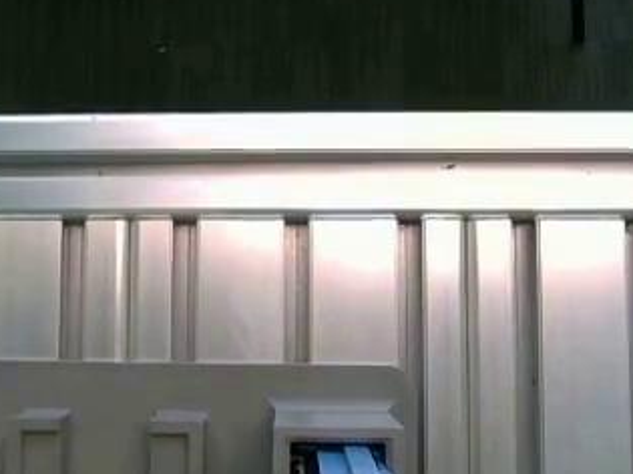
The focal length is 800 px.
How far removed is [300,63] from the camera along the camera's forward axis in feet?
3.545

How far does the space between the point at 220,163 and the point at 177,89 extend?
2.714 ft

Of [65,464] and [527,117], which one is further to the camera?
[527,117]

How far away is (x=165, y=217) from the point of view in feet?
0.914

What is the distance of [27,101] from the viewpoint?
1.072 m

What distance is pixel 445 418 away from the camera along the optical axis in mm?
276

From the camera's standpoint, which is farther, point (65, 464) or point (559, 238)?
point (559, 238)

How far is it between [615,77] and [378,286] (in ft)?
3.046

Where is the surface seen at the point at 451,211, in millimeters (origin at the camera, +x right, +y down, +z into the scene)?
(47, -9, 282)

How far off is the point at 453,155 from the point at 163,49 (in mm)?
867

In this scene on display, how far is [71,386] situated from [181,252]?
5.9cm

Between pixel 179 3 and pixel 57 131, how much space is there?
2.828 feet

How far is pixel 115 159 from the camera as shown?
280 mm

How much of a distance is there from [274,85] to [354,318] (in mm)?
836

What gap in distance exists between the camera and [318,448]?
234mm

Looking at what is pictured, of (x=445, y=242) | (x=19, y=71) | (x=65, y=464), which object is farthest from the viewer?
(x=19, y=71)

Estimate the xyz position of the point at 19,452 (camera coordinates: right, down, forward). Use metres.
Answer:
(-0.097, 0.071, 0.254)

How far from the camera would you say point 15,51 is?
107.8cm

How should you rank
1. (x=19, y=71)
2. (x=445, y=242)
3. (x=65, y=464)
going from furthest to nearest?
(x=19, y=71) → (x=445, y=242) → (x=65, y=464)

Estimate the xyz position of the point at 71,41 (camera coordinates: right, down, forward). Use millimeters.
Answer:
(-339, -270, 1079)

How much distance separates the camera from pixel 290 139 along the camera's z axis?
0.282m

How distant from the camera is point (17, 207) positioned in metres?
0.276
